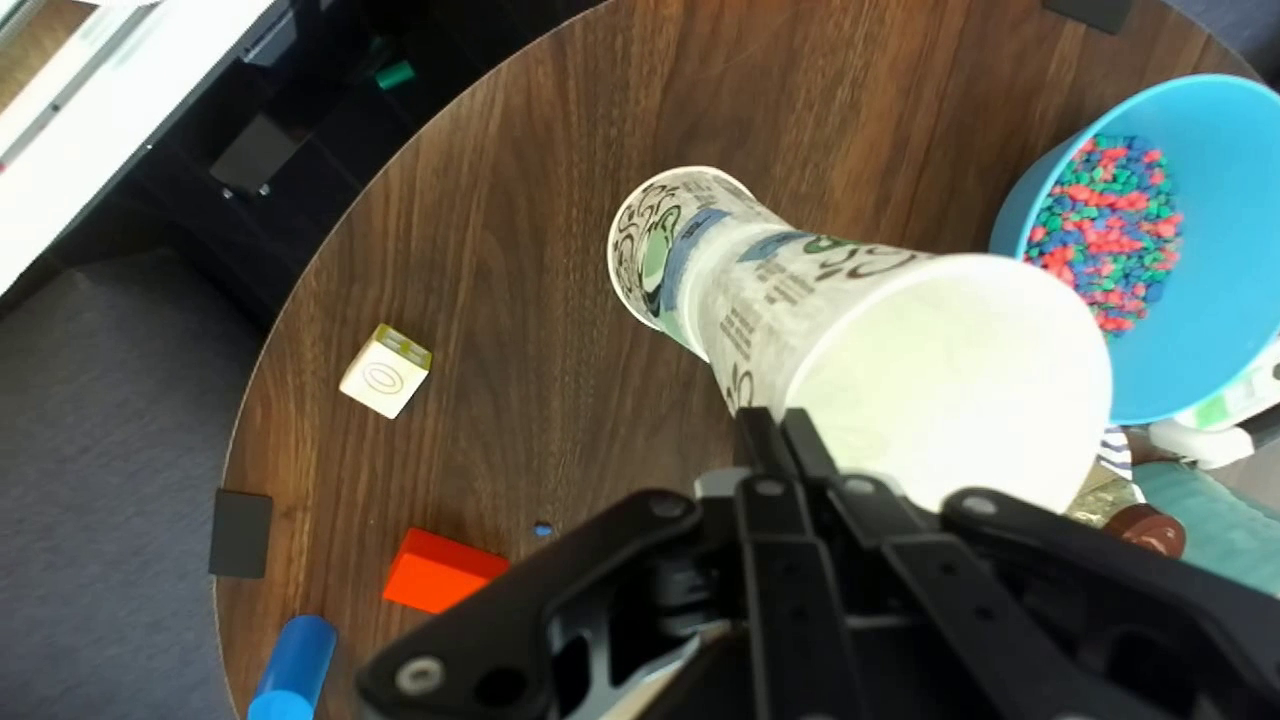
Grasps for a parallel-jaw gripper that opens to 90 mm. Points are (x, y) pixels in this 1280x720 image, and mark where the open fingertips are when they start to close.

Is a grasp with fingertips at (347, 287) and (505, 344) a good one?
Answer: No

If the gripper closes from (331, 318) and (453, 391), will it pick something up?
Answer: Yes

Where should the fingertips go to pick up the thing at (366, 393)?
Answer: [[341, 335], [433, 390]]

